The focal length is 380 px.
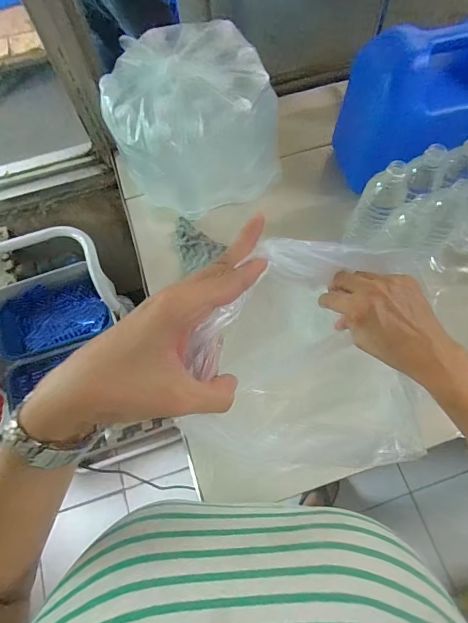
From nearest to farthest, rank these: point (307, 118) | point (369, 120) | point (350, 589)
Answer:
point (350, 589) < point (369, 120) < point (307, 118)

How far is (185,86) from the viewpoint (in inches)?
21.86

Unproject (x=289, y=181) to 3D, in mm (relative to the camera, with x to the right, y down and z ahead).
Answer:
(127, -298, 862)

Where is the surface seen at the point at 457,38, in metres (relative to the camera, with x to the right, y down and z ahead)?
(0.316, -0.386, 0.531)

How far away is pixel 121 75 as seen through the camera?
0.589 meters

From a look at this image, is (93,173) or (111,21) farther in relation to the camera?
(111,21)

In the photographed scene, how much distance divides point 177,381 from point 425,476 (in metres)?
1.449

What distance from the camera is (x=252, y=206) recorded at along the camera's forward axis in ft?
2.459

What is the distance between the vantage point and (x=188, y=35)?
1.955ft

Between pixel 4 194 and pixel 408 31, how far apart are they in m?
0.824

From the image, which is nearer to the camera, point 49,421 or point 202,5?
point 49,421

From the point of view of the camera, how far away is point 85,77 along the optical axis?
0.664 m

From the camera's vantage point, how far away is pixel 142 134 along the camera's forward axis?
1.816 ft

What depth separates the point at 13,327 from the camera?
794mm

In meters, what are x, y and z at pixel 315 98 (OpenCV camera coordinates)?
(0.182, -0.473, 0.834)

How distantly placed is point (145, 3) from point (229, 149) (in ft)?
3.532

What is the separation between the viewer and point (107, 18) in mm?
1335

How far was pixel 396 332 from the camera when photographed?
1.062 feet

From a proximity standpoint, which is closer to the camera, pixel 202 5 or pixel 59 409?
pixel 59 409

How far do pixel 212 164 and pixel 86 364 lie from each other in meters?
0.535

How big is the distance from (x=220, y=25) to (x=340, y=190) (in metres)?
0.395

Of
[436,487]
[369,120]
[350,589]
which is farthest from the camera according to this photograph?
[436,487]

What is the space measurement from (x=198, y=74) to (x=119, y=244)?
57.8 centimetres
